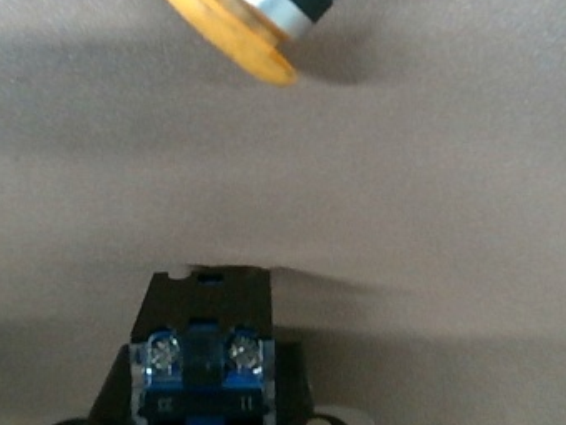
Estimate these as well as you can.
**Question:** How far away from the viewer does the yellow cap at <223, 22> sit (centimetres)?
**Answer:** 12 cm

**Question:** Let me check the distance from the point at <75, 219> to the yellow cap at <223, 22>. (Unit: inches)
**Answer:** 3 in

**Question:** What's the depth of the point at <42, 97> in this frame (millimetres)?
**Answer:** 162 mm

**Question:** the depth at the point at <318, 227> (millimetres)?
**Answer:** 160 mm

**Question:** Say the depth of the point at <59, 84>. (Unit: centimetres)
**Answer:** 16 cm

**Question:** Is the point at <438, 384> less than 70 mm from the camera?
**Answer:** No

